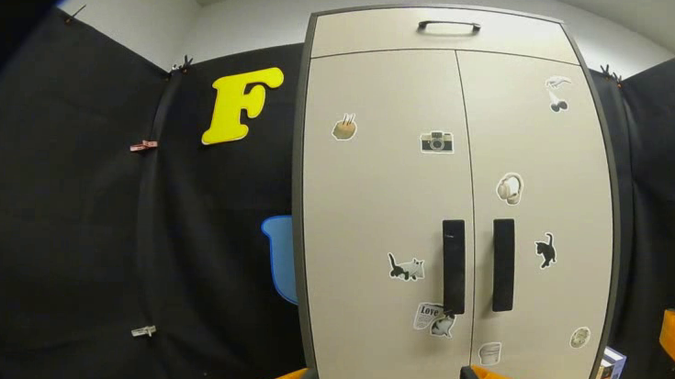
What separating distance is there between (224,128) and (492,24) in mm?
859

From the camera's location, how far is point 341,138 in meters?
0.458

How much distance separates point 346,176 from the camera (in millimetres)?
445

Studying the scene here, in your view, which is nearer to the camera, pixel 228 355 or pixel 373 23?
pixel 373 23

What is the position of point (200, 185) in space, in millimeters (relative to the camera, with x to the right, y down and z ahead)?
(-467, -30, 930)

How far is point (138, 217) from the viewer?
883 mm

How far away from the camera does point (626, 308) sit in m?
0.580

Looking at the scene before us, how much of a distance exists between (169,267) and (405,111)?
940mm

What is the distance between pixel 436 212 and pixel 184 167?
2.918 ft

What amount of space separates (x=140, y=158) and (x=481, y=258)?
1.117m

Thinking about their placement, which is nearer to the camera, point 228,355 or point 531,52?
point 531,52

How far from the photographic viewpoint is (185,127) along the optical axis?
981 millimetres

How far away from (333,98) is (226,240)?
642mm

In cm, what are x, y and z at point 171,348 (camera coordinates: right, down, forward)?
(-66.8, 62.5, 83.1)

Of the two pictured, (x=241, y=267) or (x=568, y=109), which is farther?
(x=241, y=267)

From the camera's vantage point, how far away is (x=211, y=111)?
982mm

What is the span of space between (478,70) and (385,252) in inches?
15.05

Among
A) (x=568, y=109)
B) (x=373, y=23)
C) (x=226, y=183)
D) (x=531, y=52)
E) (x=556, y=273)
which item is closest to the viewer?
(x=556, y=273)

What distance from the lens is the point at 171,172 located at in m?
0.949

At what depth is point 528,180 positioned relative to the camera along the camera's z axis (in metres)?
0.377

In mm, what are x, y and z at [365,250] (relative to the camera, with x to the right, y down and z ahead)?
(41, 102, 421)

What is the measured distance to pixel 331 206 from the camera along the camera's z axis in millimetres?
442

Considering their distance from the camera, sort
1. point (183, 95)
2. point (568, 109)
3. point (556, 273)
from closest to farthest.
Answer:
point (556, 273) → point (568, 109) → point (183, 95)
